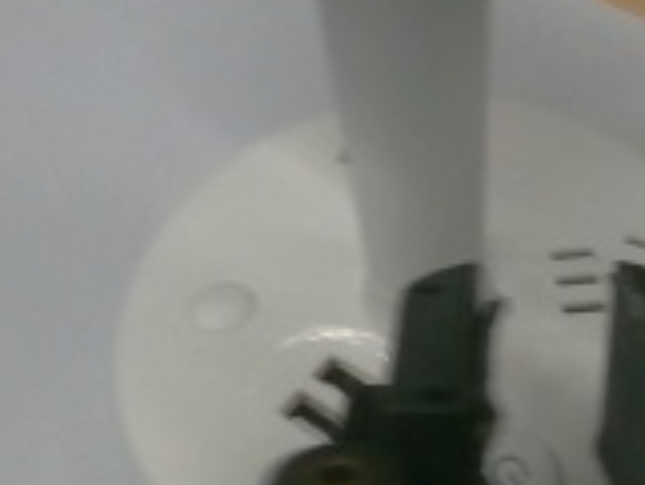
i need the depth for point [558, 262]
Roughly 15.8 cm
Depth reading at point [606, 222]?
Roughly 16.3 cm
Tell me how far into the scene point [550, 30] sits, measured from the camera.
Roughly 25.5 cm
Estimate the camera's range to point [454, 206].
Roughly 13.2 cm
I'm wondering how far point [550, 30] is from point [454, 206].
Roughly 14.4 cm
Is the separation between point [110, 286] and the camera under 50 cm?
Yes
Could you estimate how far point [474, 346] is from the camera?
Roughly 8.9 cm
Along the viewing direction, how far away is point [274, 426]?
Roughly 14.5 cm
